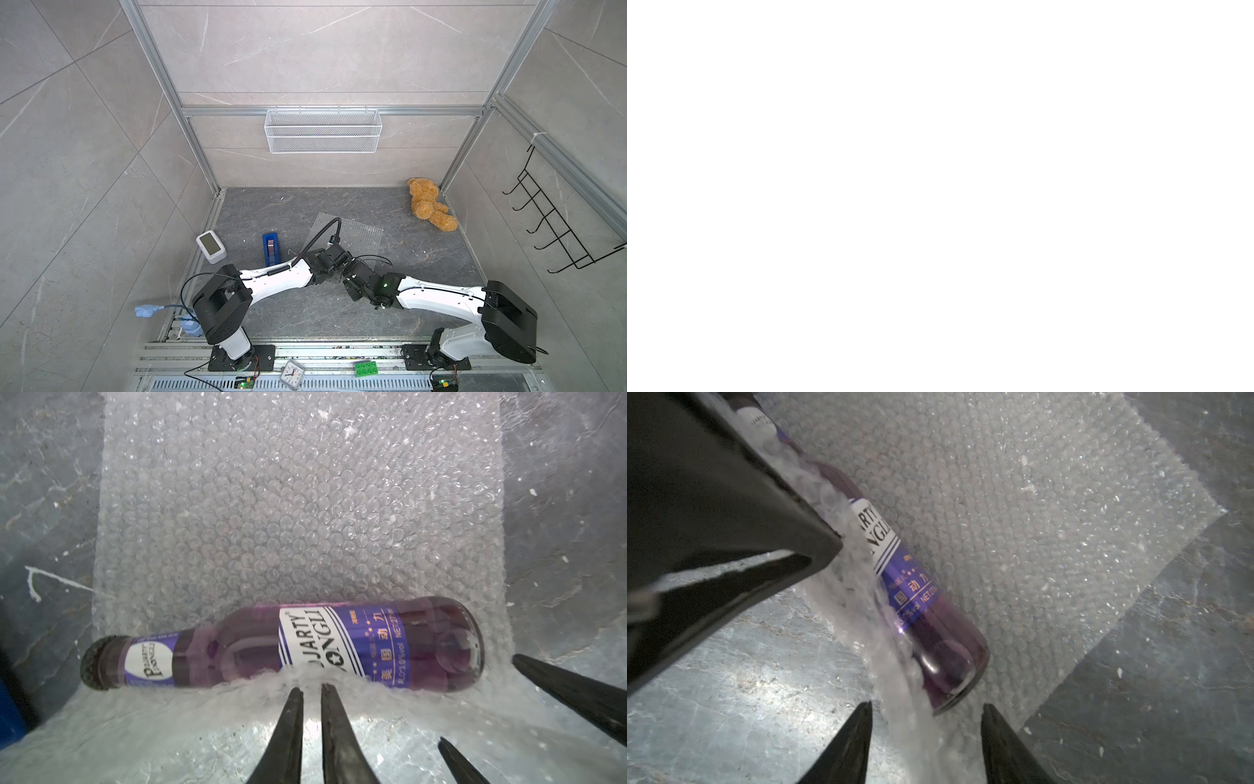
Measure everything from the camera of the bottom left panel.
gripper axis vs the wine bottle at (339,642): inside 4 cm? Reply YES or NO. YES.
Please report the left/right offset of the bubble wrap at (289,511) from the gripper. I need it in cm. Left by 1.7 cm.
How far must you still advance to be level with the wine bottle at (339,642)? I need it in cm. Roughly 1.6 cm.
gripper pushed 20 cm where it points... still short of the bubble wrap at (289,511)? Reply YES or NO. NO.
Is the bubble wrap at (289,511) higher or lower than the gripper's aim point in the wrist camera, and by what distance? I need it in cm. Up by 5.7 cm.
